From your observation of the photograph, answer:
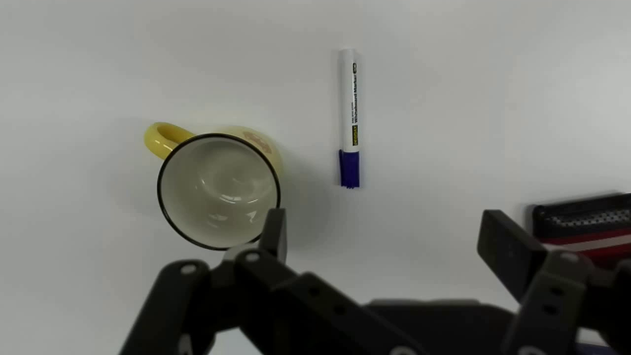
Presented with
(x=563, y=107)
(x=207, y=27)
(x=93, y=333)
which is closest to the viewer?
(x=207, y=27)

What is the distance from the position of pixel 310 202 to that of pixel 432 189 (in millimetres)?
128

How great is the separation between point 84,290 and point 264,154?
28.2 cm

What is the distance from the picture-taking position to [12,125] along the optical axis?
0.35 metres

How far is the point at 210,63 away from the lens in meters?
0.34

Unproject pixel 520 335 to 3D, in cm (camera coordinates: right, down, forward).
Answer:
(4.2, 3.2, 7.5)

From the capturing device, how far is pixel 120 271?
39.6cm

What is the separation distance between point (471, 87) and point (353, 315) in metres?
0.32

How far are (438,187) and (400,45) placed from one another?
14.7 cm

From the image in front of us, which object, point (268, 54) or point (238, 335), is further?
point (238, 335)

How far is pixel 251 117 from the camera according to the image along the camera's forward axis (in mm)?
350

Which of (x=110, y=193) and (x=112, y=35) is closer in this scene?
(x=112, y=35)

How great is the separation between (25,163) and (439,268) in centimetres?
44.4

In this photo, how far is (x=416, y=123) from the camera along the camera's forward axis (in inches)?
14.02

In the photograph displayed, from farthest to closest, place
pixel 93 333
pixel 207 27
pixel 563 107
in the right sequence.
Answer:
pixel 93 333
pixel 563 107
pixel 207 27

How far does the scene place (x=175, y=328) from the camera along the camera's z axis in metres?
0.09

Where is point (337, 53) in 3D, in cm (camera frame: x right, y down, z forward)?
(1.9, -11.7, 33.5)

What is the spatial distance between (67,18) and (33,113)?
0.317ft

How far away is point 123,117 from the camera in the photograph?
347 millimetres

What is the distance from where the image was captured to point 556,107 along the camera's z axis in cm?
35.5

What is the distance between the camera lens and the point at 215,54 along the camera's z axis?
0.33m

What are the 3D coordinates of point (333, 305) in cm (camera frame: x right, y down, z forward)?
(0.4, 3.0, 8.7)

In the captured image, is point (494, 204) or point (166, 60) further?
point (494, 204)
